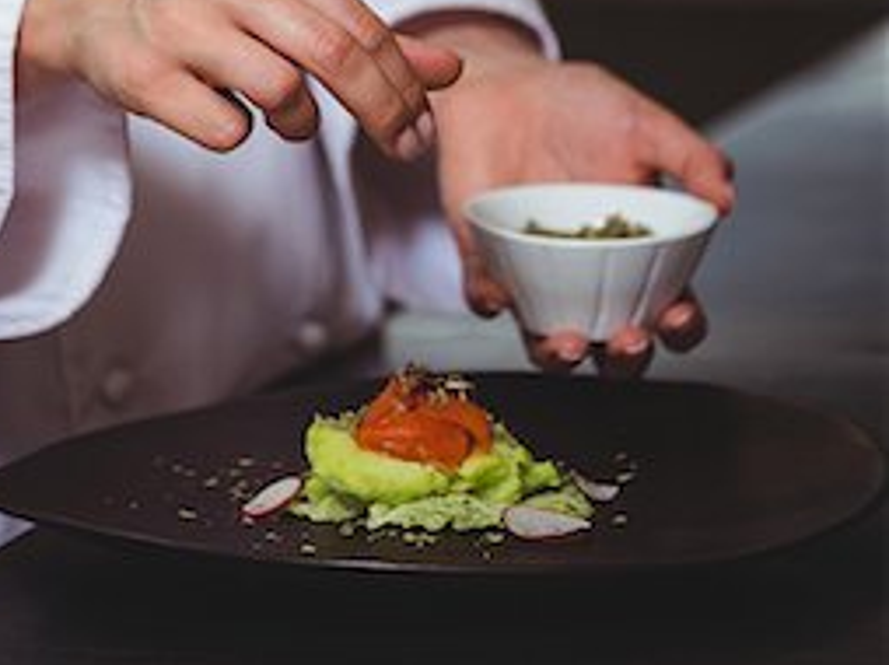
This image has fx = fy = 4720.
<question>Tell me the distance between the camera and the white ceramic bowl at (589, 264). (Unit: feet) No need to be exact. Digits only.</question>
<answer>5</answer>
